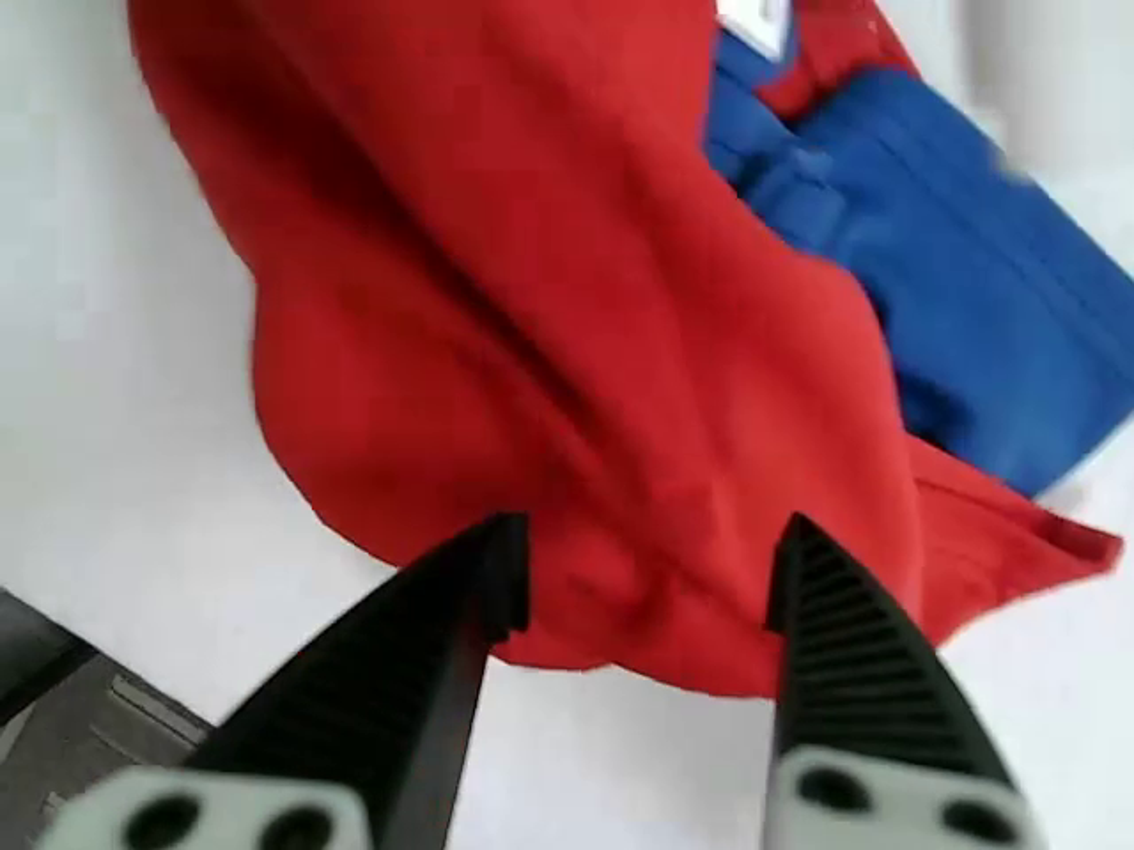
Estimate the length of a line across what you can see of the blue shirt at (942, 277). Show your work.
Actual span ≈ 13.8 cm
Opposite edges: (717, 52), (1103, 438)
Span in the image = √((1103 - 717)² + (438 - 52)²) = 546 px
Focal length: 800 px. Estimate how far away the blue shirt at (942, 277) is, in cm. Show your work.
Depth = focal length · actual span / span in the image = 800 · 13.8 / 546 = 20.2 cm
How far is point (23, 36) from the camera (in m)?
0.211
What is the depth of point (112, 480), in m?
0.242
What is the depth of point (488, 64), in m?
0.165
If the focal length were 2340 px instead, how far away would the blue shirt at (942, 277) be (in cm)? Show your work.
Depth = focal length · actual span / span in the image = 2340 · 13.8 / 546 = 59.1 cm
